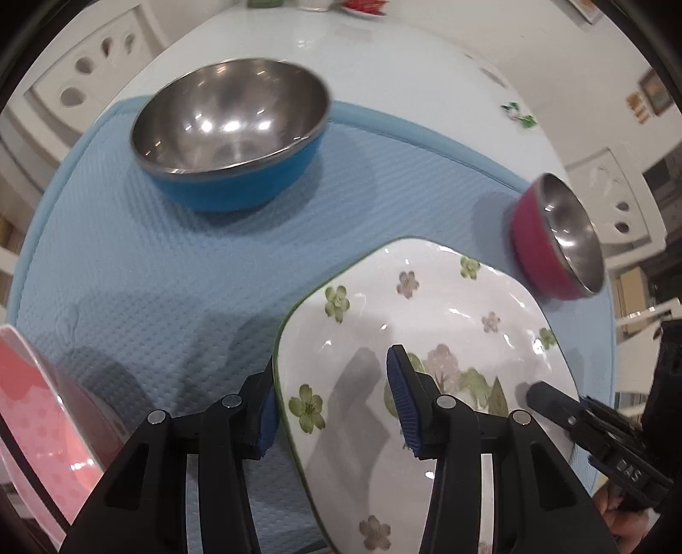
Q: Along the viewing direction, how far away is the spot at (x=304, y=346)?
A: 10.8 cm
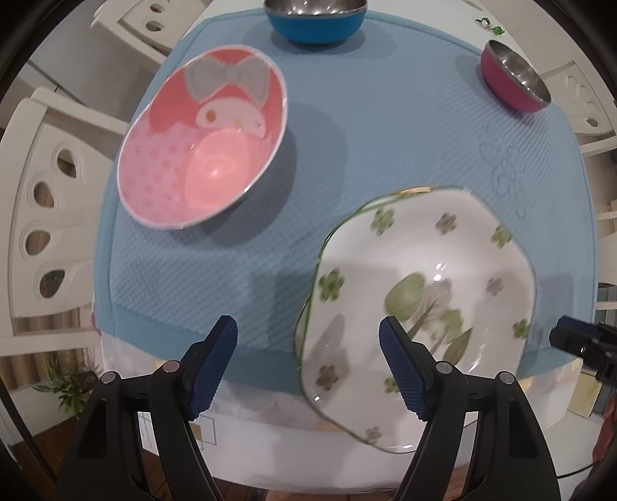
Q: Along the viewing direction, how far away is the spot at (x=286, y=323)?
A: 16.8 cm
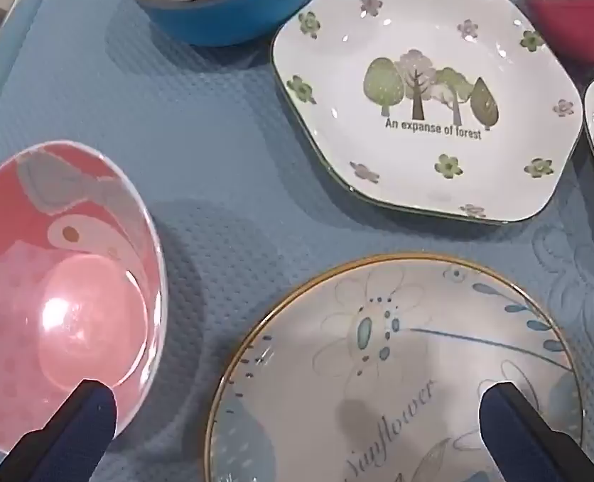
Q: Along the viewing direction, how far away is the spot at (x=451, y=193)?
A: 22.2 cm
